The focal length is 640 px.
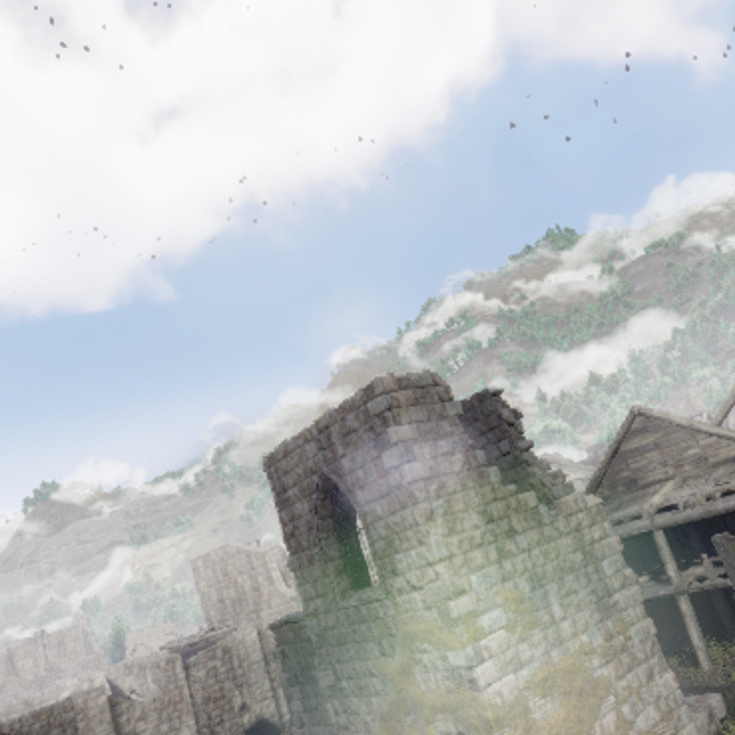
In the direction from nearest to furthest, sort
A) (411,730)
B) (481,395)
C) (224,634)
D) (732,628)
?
(411,730)
(481,395)
(732,628)
(224,634)

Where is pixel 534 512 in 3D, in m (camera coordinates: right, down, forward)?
(3.96, 3.53, 14.89)

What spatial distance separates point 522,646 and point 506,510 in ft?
9.41

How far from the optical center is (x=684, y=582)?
21.0 meters

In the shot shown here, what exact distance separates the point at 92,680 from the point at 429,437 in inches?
1555

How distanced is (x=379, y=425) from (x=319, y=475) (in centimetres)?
277

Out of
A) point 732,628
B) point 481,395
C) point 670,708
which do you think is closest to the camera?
point 670,708

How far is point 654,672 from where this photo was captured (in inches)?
587

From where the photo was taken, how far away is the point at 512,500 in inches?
577

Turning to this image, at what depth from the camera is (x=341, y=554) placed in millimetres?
15873

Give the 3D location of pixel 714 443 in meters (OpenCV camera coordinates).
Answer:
(12.42, 2.86, 22.57)

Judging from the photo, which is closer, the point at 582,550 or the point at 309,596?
the point at 582,550

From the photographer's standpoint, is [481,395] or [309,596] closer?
[309,596]

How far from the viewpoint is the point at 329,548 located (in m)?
15.9

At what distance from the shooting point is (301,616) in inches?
772

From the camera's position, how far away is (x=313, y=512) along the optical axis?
16.3 m

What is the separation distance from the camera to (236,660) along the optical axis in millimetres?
35676

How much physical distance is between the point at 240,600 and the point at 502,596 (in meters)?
37.6

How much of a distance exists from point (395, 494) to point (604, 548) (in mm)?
5949

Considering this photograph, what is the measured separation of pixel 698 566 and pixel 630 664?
9.47 m

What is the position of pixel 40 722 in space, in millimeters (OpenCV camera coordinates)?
(-13028, 14333, 25163)

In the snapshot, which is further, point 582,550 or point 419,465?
point 582,550

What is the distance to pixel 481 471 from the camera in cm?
1448
